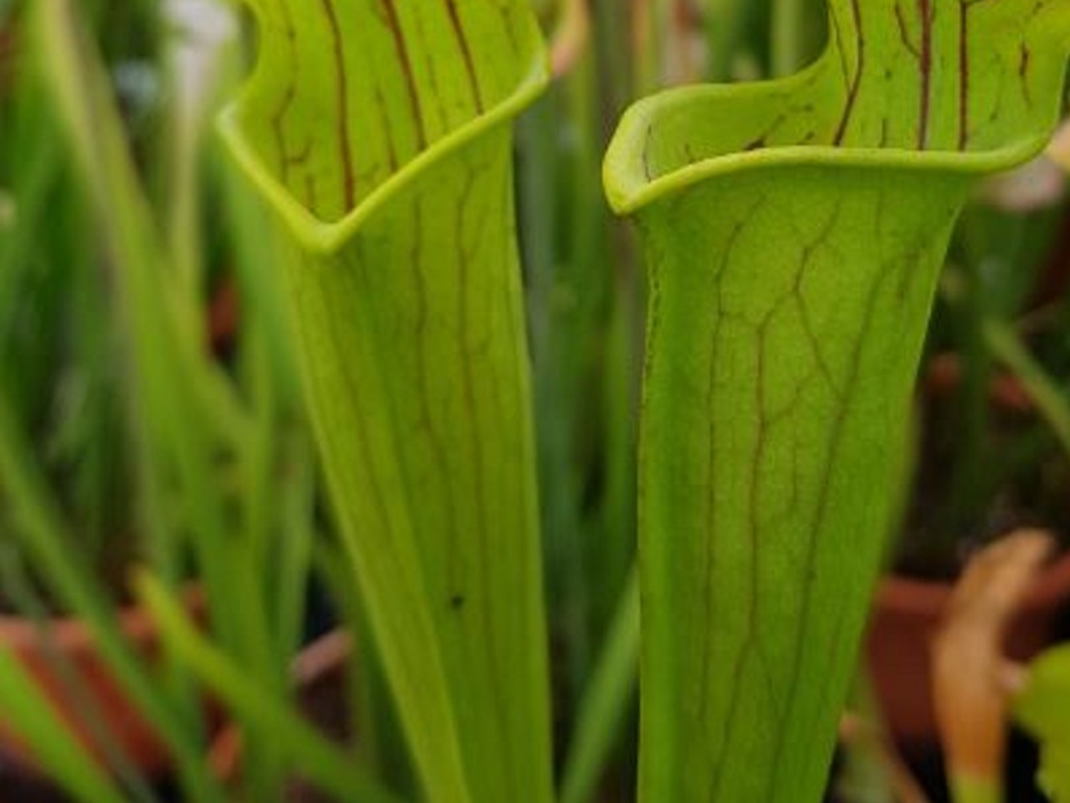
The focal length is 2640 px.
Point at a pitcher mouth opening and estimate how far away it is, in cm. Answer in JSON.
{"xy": [388, 187], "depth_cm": 52.2}
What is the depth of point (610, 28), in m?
0.917
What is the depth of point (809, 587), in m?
0.531
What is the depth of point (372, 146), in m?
0.572
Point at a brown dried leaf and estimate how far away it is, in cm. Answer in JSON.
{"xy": [982, 651], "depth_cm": 71.5}
